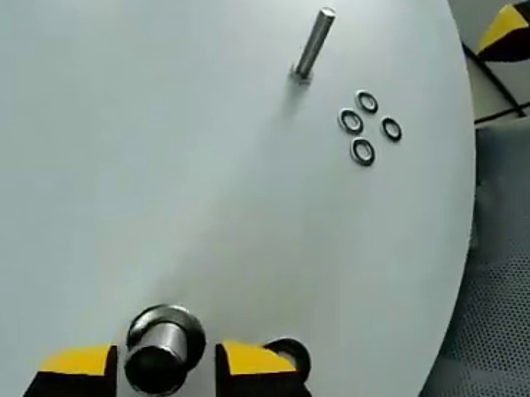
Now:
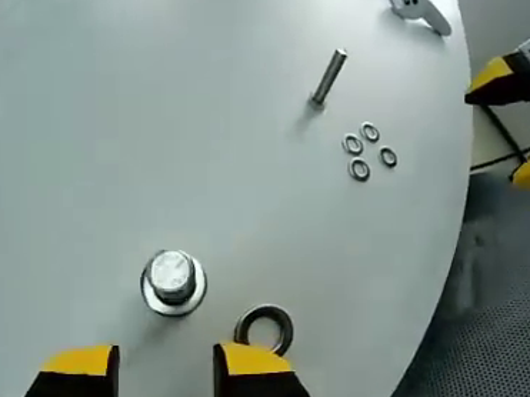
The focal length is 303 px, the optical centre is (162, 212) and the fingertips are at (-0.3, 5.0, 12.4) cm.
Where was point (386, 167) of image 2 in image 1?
[390, 142]
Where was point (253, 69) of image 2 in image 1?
[220, 45]
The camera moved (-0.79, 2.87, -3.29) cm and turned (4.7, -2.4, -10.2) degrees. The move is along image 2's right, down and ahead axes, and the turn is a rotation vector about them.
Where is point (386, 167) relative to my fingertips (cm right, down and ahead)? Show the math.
Match in image 1: (390, 142)
Lens distortion: too large to triangulate
Estimated depth ≈ 19.6 cm
Right of the camera ≈ 18.3 cm
Down from the camera ≈ -3.7 cm
Offset = (right, down, depth) - fingertips = (18.3, -3.7, 19.6) - (-0.3, 5.0, 12.4) = (18.6, -8.7, 7.2) cm
Between the fingers? no
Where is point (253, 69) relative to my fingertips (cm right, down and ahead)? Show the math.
Match in image 1: (220, 45)
Lens distortion: large, but it has little effect on this depth
Without the rotation = (220, 45) rotated by (-4.7, 2.4, 10.2) degrees = (256, 88)
Shift in y = 88 - 69 = 19 px
Pixels from centre = 88 - 212 = -124 px
Depth = (focal length · move down - pixels from centre · move ahead) / shift = (303 · 2.87 - (-124) · (-3.29)) / 19 = (869.61 - 407.96) / 19 = 461.65 / 19 = 24.3 cm
Right of the camera ≈ 8.2 cm
Down from the camera ≈ -13.0 cm
Offset = (right, down, depth) - fingertips = (8.2, -13.0, 24.3) - (-0.3, 5.0, 12.4) = (8.5, -18.0, 11.9) cm
Between the fingers? no
